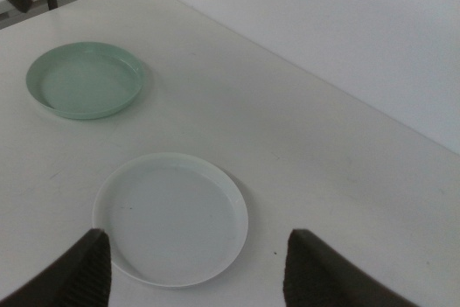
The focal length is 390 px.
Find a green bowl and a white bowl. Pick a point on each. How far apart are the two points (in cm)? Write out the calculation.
Green bowl: at (84, 80), depth ≈ 65.4 cm
White bowl: at (171, 218), depth ≈ 48.3 cm
Difference across the image ≈ 24.7 cm
Depth difference = 65.4 − 48.3 = 17.1 cm
Distance = √(difference across the image² + depth difference²) = √(24.7² + 17.1²) = 30.0 cm
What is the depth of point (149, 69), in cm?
68.2
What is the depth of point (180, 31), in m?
0.766
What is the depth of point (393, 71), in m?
0.621
